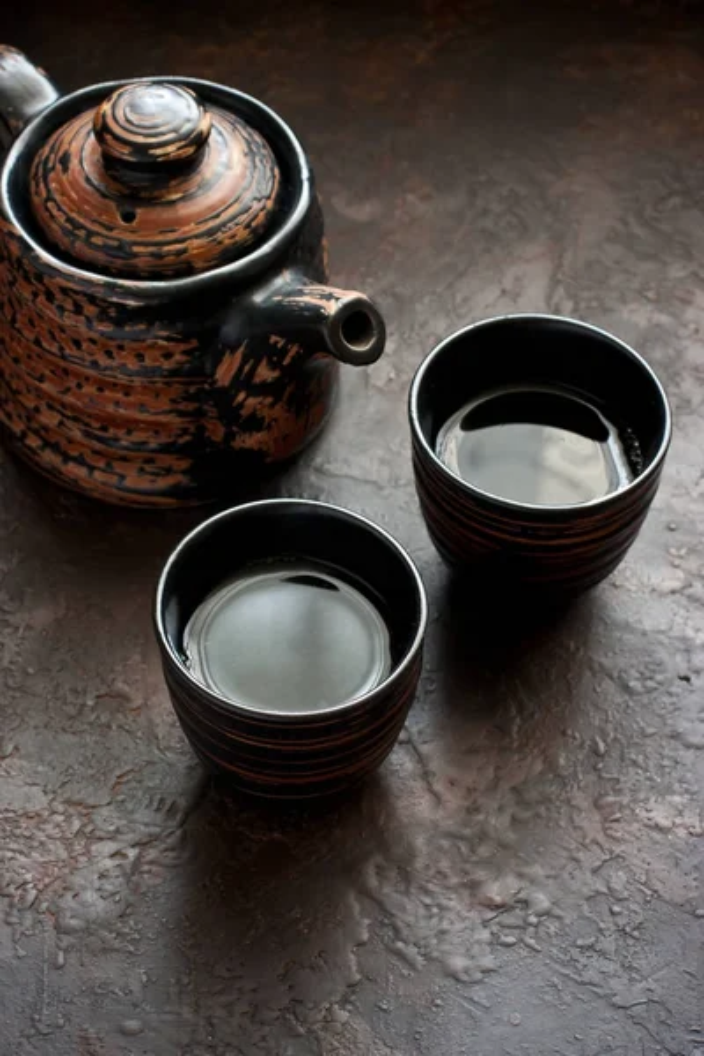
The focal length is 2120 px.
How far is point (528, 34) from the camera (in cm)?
82.5
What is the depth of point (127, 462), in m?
0.66
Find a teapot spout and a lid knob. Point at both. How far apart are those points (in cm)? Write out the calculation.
Teapot spout: at (319, 317), depth: about 62.5 cm
Lid knob: at (150, 125), depth: about 61.8 cm
Difference in the image plane: about 7.4 cm
Depth difference = 62.5 - 61.8 = 0.7 cm
Total distance = sqrt(difference in the image plane^2 + depth difference^2) = sqrt(7.4^2 + 0.7^2) = 7.4 cm
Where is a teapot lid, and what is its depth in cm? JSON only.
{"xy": [155, 185], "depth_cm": 62.6}
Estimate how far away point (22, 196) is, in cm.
64.4
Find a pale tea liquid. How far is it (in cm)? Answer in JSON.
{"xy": [287, 639], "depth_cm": 61.0}
